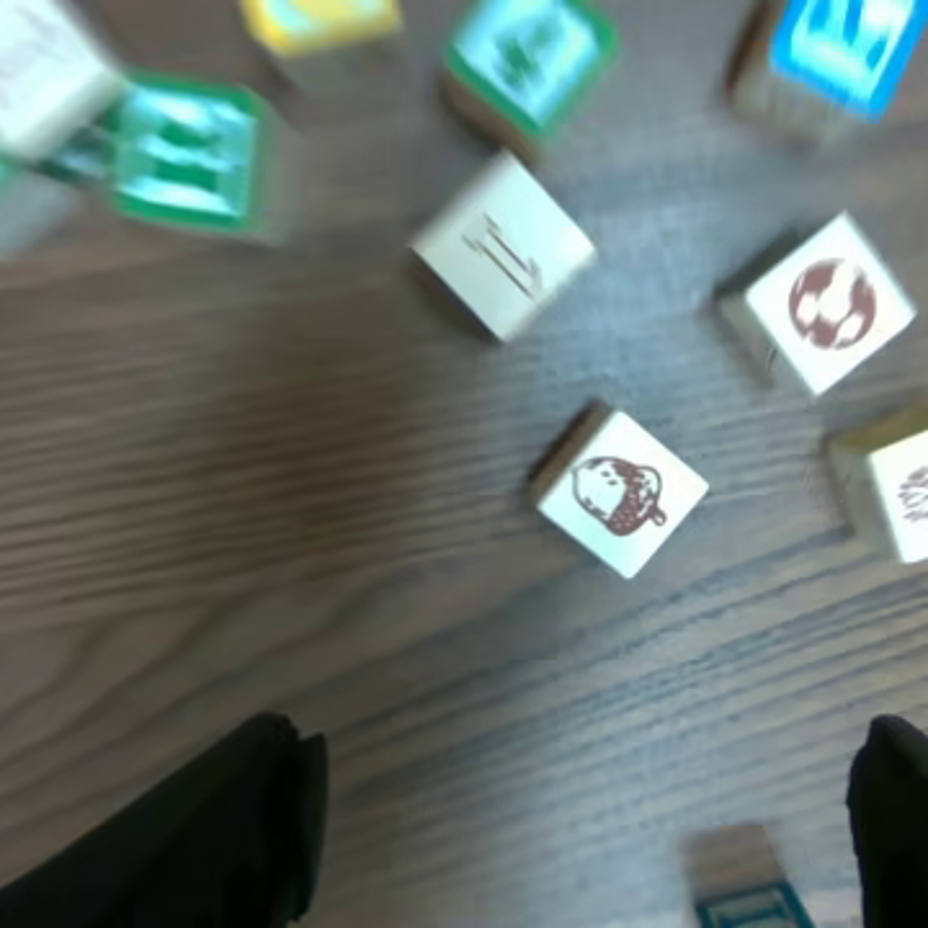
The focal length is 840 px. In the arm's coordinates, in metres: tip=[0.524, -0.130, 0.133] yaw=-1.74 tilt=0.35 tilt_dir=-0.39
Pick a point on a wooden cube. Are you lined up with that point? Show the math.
Wooden cube: pixel (501, 246)
Where the gripper would land: (515, 530)
Gap right in the picture ≈ -0.005 m
Gap up in the picture ≈ 0.071 m
Picture right, in the arm's axes = (cos(yaw), sin(yaw)) = (cos(-1.74), sin(-1.74)) = (-0.168, -0.986)
Picture up, in the arm's axes = (-sin(yaw), cos(yaw)) = (0.986, -0.168)
Move = gap right * picture right + gap up * picture up = -0.005 * (-0.168, -0.986) + 0.071 * (0.986, -0.168) = (0.071, -0.007) m
New position = tip + move = (0.524, -0.130) + (0.071, -0.007) = (0.595, -0.137) m
Distance to move = sqrt(0.071^2 + (-0.007)^2) = 0.071 m
Lined up (within 0.02 m)? 0.071 >= 0.02, so no
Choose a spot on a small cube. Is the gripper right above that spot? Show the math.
Small cube: pixel (617, 491)
Where the gripper would land: (515, 530)
Gap right in the picture ≈ 0.023 m
Gap up in the picture ≈ 0.016 m
Picture right, in the arm's axes = (cos(yaw), sin(yaw)) = (cos(-1.74), sin(-1.74)) = (-0.168, -0.986)
Picture up, in the arm's axes = (-sin(yaw), cos(yaw)) = (0.986, -0.168)
Move = gap right * picture right + gap up * picture up = 0.023 * (-0.168, -0.986) + 0.016 * (0.986, -0.168) = (0.012, -0.025) m
New position = tip + move = (0.524, -0.130) + (0.012, -0.025) = (0.536, -0.155) m
Distance to move = sqrt(0.012^2 + (-0.025)^2) = 0.028 m
Lined up (within 0.02 m)? 0.028 >= 0.02, so no
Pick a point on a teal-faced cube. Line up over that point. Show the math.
Teal-faced cube: pixel (199, 171)
Where the gripper would land: (515, 530)
Gap right in the picture ≈ -0.070 m
Gap up in the picture ≈ 0.085 m
Picture right, in the arm's axes = (cos(yaw), sin(yaw)) = (cos(-1.74), sin(-1.74)) = (-0.168, -0.986)
Picture up, in the arm's axes = (-sin(yaw), cos(yaw)) = (0.986, -0.168)
Move = gap right * picture right + gap up * picture up = -0.070 * (-0.168, -0.986) + 0.085 * (0.986, -0.168) = (0.096, 0.055) m
New position = tip + move = (0.524, -0.130) + (0.096, 0.055) = (0.620, -0.075) m
Distance to move = sqrt(0.096^2 + 0.055^2) = 0.111 m
Lined up before the move (within 0.02 m)? 0.111 >= 0.02, so no
